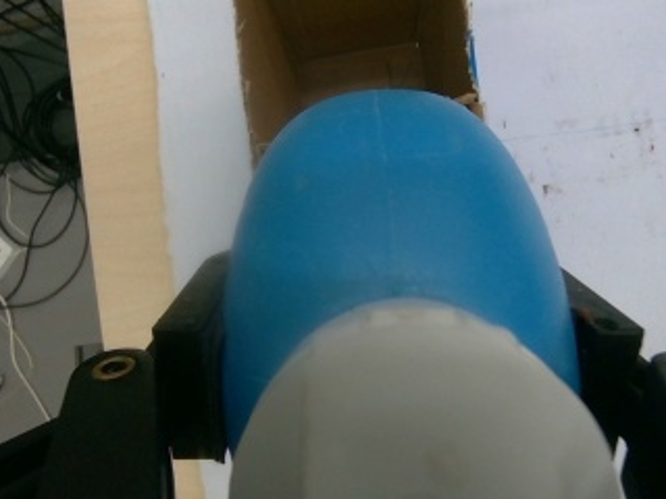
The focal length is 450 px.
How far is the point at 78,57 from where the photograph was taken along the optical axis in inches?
15.94

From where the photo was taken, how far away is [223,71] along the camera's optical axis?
372mm

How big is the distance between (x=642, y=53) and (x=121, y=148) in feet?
1.390

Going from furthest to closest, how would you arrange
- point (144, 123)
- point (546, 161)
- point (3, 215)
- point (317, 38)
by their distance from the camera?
1. point (3, 215)
2. point (144, 123)
3. point (546, 161)
4. point (317, 38)

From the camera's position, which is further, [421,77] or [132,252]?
[132,252]

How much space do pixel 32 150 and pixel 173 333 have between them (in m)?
1.250

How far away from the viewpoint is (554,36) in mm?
334

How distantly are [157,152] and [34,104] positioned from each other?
90.4 cm

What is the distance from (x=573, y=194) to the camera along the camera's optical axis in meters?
0.337

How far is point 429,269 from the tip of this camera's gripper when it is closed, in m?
0.044

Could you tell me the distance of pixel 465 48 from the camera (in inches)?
7.32

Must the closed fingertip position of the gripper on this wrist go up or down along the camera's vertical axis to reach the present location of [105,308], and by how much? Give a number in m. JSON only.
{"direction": "down", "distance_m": 0.047}

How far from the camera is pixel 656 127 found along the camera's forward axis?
12.91 inches

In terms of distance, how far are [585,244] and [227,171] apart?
0.937ft

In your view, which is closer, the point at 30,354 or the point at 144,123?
the point at 144,123

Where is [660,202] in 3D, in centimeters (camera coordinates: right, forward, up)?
(24.0, 33.0, 3.4)

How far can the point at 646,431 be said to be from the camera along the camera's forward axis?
0.070 metres

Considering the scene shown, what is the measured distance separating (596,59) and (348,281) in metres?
0.355

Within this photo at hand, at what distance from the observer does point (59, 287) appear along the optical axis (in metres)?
1.151

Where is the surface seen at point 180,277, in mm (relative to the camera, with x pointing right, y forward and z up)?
(-130, 383, -24)

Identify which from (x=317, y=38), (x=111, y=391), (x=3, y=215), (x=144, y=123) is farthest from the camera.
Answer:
(x=3, y=215)

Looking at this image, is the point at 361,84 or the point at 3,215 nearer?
the point at 361,84

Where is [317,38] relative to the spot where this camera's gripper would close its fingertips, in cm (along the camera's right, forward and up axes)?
(-2.0, 20.2, 15.5)

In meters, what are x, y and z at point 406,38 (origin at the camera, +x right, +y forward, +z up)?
(0.055, 0.337, 0.158)

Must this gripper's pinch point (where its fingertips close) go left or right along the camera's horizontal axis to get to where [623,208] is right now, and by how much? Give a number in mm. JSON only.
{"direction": "right", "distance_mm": 206}

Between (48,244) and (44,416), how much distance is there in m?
0.461

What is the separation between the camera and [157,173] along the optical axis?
15.66 inches
